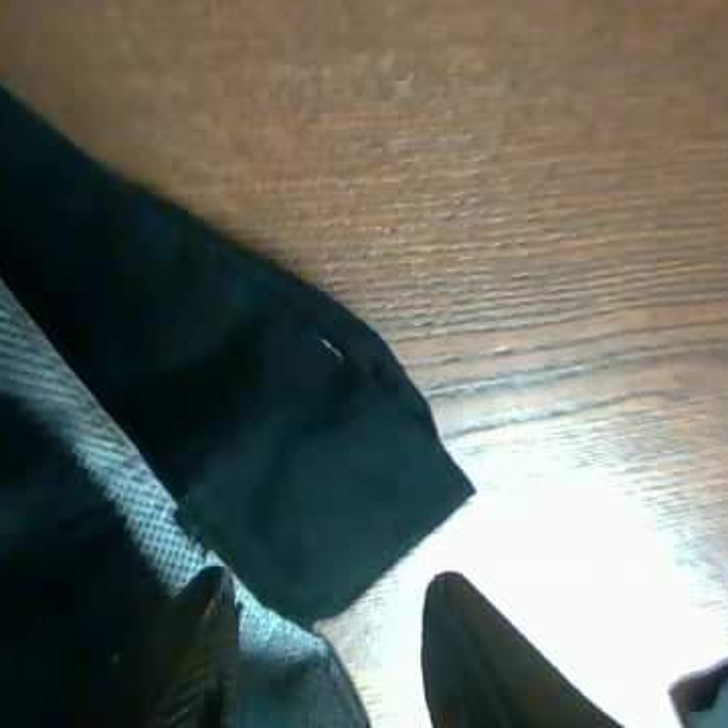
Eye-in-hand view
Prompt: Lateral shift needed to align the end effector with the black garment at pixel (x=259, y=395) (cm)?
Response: left by 2cm

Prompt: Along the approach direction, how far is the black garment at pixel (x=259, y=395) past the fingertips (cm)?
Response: approx. 8cm

